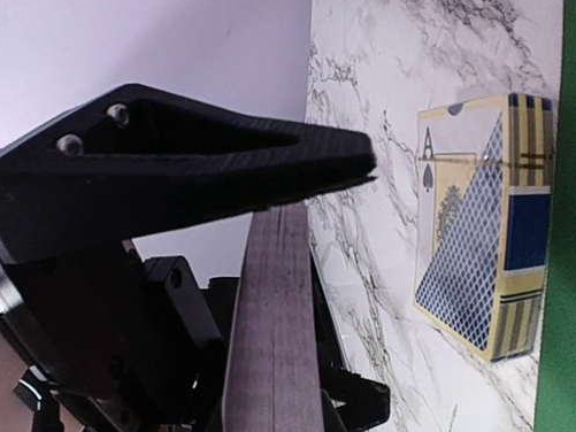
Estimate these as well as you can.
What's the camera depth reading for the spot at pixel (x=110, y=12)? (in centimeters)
42.4
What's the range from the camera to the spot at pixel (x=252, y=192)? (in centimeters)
7.1
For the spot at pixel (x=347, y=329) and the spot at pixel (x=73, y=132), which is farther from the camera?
spot at pixel (x=347, y=329)
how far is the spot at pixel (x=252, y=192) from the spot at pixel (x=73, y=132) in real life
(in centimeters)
4.8
